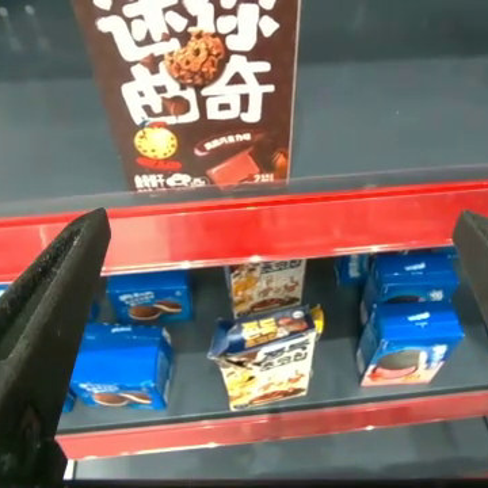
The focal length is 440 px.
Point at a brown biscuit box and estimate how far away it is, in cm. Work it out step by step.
Location: (194, 56)
Opposite edges: (102, 95), (293, 95)
Size in pixels = 293 - 102 = 191 px
Physical size ≈ 9.0 cm
Distance from the camera = focal length × physical size / size in pixels = 440 × 9.0 / 191 = 20.7 cm
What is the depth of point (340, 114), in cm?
29.7
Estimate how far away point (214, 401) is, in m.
0.60
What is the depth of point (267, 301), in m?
0.59
